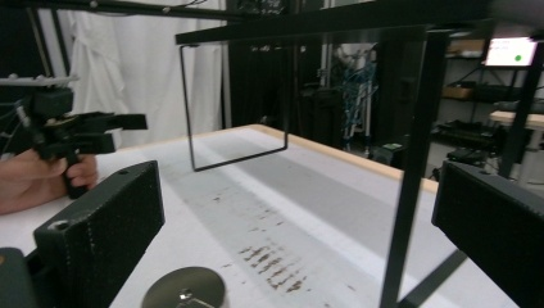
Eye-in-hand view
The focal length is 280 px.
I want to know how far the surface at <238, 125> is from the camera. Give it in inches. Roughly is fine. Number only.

85

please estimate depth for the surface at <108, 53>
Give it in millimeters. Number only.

1574

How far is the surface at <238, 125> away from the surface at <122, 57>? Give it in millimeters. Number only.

883

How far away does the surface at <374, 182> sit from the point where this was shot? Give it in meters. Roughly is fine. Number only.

0.43

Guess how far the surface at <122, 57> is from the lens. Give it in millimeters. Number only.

1648

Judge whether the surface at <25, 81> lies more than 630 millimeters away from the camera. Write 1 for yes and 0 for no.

0

